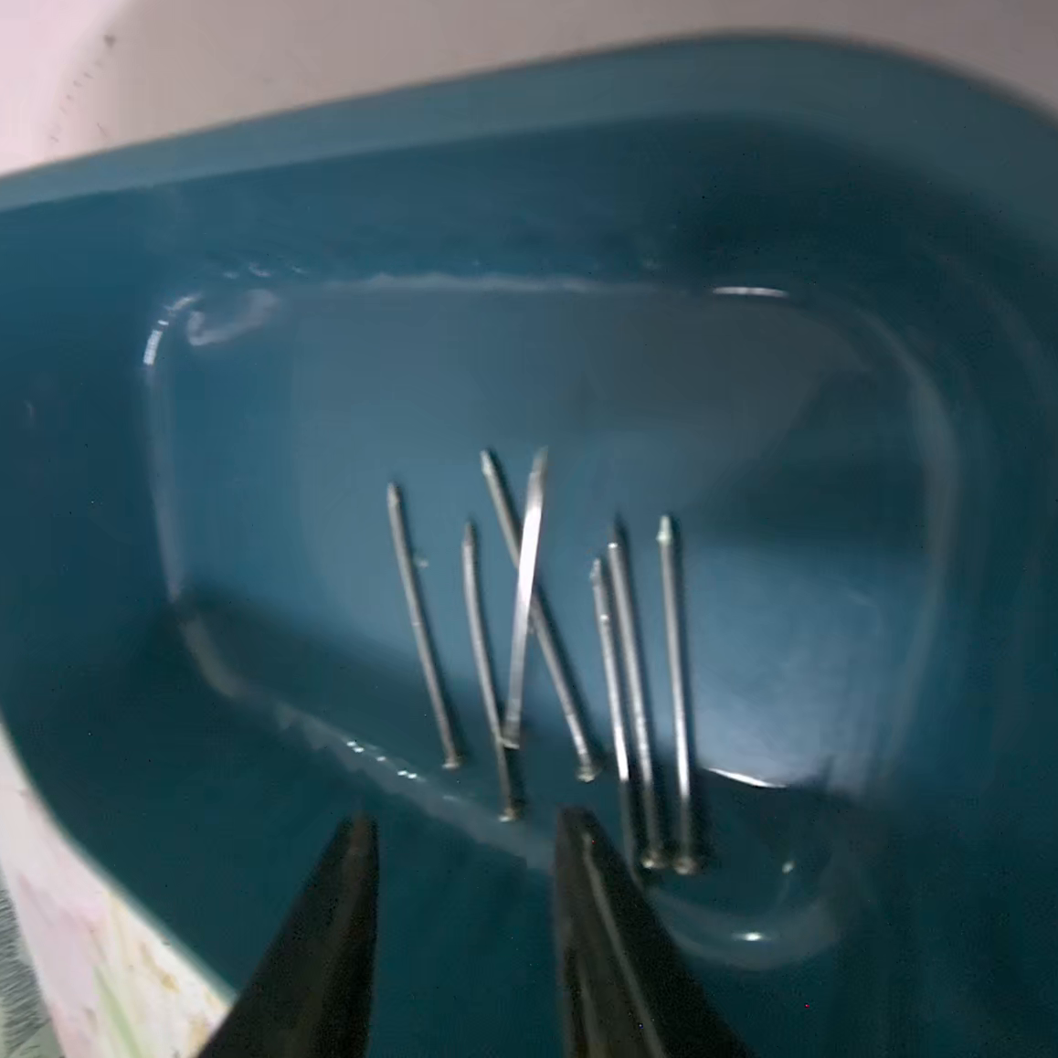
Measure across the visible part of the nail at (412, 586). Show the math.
True span ≈ 7.6 cm
Opposite edges: (389, 484), (454, 768)
Apparent span = √((454 − 389)² + (768 − 484)²) = 291 px
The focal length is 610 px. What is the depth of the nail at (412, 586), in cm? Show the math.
Distance = focal length × true span / apparent span = 610 × 7.6 / 291 = 15.9 cm
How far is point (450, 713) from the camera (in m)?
0.168
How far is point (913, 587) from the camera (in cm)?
10.2
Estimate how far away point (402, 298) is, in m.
0.143
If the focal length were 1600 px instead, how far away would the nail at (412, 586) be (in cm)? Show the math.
Distance = focal length × true span / apparent span = 1600 × 7.6 / 291 = 41.8 cm
